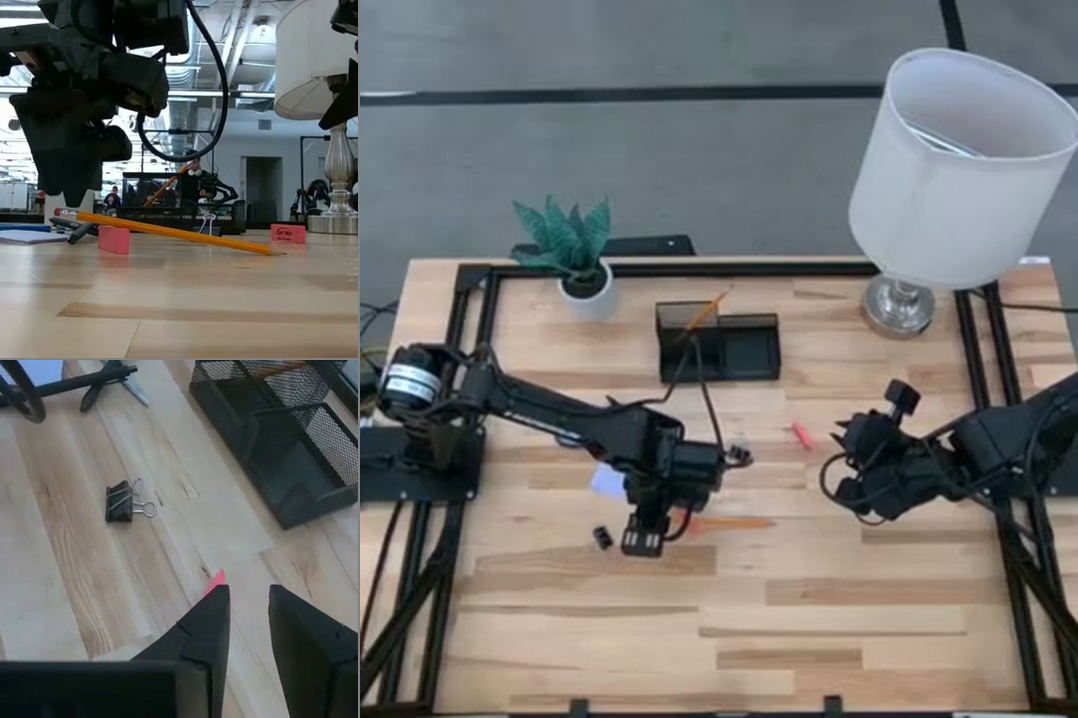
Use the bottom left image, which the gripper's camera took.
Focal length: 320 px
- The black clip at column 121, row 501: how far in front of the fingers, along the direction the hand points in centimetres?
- 16 centimetres
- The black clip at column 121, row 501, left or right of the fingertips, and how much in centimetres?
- left 9 centimetres
